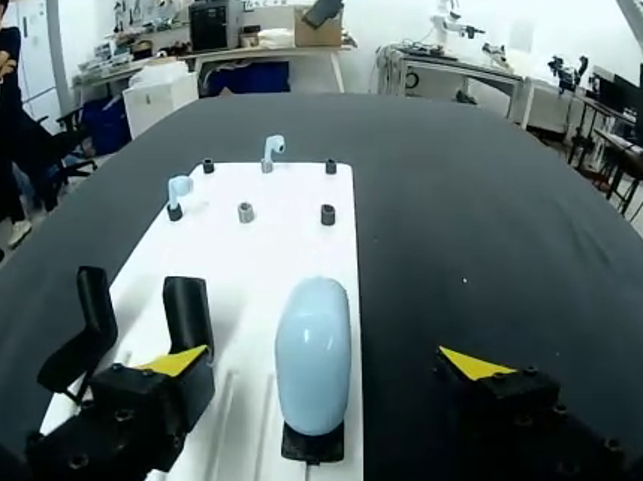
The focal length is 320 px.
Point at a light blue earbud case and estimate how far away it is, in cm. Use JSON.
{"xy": [313, 354], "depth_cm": 8.8}
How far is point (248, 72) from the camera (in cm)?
231.2
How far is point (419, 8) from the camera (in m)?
2.248
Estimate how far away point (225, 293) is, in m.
0.174
